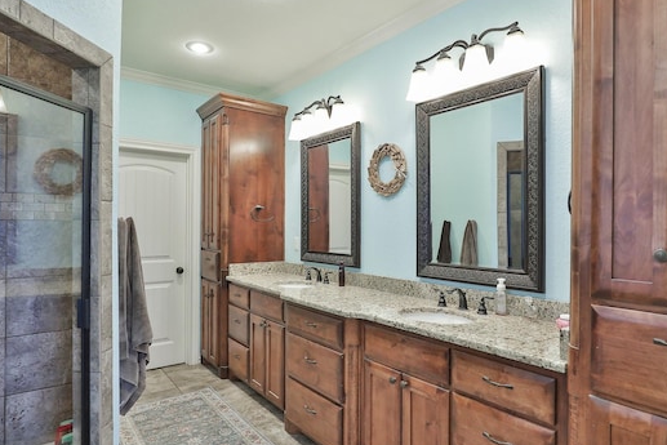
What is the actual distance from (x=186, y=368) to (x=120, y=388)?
2.00 meters

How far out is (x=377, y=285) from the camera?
9.35ft

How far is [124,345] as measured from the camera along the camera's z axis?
80.7 inches

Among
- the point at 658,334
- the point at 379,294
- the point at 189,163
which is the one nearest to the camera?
the point at 658,334

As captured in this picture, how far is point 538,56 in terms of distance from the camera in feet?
6.47

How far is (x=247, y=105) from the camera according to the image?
374cm

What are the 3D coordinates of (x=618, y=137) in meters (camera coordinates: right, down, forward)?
(0.84, -0.25, 1.16)

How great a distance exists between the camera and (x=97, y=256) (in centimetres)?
178

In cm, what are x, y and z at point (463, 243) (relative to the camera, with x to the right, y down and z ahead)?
(76, 12, 231)

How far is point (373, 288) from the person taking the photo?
113 inches

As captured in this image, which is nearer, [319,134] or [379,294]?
[379,294]

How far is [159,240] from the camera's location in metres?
3.96

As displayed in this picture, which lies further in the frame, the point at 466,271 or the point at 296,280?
the point at 296,280

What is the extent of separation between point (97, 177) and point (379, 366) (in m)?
1.59

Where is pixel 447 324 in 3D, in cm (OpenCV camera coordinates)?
(56, 51, 198)

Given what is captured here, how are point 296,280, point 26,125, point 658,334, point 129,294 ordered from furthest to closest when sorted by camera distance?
point 296,280 → point 129,294 → point 26,125 → point 658,334

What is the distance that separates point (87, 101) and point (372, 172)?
1.76 m

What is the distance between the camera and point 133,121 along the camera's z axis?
12.3 ft

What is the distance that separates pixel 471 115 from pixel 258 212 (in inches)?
87.4

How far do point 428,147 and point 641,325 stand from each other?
1.60 metres

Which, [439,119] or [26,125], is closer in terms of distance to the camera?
[26,125]

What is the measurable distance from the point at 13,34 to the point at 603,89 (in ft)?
6.60

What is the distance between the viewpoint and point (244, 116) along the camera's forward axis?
12.3 ft
